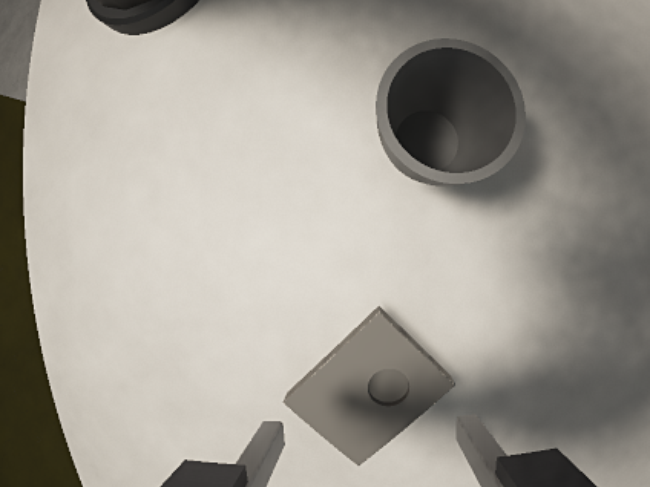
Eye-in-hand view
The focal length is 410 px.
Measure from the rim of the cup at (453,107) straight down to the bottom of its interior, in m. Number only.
0.067

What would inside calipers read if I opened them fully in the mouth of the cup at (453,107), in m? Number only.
0.046

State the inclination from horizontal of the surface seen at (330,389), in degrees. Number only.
0

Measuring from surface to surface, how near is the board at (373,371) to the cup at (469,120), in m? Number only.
0.066

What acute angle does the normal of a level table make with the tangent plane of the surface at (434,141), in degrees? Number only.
90

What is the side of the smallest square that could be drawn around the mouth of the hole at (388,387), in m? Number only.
0.022

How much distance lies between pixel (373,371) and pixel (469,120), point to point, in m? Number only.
0.132

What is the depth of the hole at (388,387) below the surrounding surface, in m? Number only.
0.005

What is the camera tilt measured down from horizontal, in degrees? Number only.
83

